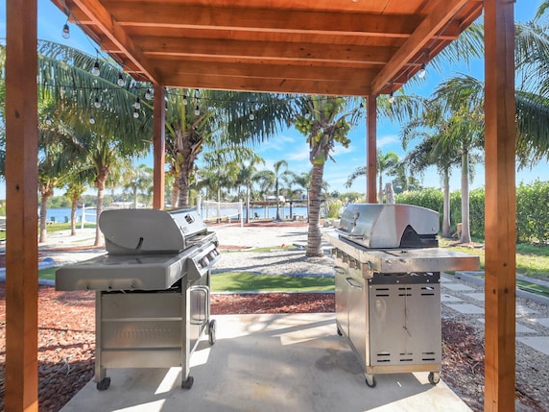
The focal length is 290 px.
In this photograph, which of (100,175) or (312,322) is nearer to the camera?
(312,322)

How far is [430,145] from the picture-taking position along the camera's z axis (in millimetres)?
14375

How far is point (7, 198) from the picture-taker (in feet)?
5.30

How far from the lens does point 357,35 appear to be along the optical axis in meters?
2.84

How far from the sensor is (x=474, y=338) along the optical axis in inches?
132

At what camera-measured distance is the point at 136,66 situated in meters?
3.21

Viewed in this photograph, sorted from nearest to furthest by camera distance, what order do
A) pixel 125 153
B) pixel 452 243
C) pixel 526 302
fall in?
1. pixel 526 302
2. pixel 125 153
3. pixel 452 243

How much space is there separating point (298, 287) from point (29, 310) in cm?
442

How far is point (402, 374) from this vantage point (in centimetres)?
254

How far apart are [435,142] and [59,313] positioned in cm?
1416

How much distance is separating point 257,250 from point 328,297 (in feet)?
20.0

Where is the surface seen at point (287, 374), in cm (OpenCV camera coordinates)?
(11, 143, 251)

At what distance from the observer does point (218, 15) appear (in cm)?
265

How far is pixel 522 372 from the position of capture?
8.69 feet

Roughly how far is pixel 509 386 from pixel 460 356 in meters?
1.41

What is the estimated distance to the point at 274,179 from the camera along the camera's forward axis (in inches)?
1558

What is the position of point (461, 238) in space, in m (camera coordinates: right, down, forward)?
(7.22, 1.27, 11.29)

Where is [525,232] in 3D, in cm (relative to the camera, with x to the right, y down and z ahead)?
(908, 98, 1055)

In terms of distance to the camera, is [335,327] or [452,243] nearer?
[335,327]

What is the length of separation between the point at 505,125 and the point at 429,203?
17.0m

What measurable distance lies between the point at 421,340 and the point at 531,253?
9.72 metres

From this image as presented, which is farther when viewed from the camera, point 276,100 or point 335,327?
point 276,100

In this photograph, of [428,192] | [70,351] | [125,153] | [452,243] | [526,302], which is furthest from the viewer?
[428,192]
